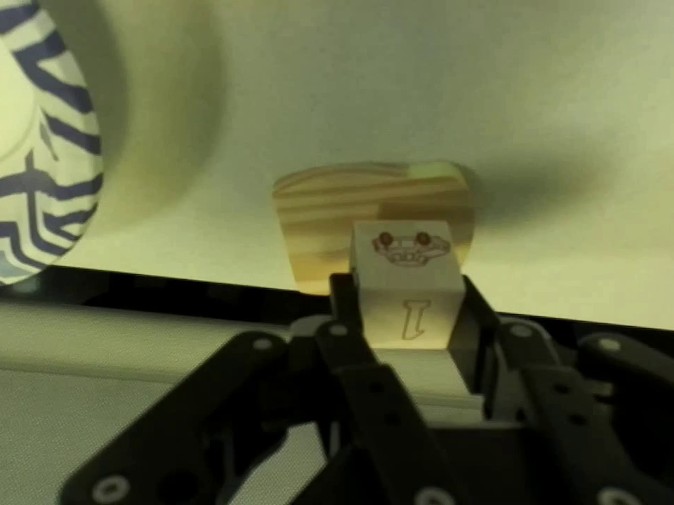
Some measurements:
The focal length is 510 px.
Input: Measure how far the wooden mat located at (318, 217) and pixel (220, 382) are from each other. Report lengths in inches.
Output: around 3.5 inches
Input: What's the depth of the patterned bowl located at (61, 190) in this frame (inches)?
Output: around 5.1 inches
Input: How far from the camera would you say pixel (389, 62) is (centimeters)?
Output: around 14.4 centimeters
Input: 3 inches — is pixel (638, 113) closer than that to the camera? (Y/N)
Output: N
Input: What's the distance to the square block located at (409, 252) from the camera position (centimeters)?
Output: around 15.9 centimeters
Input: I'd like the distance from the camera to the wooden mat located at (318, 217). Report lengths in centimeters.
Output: around 18.1 centimeters
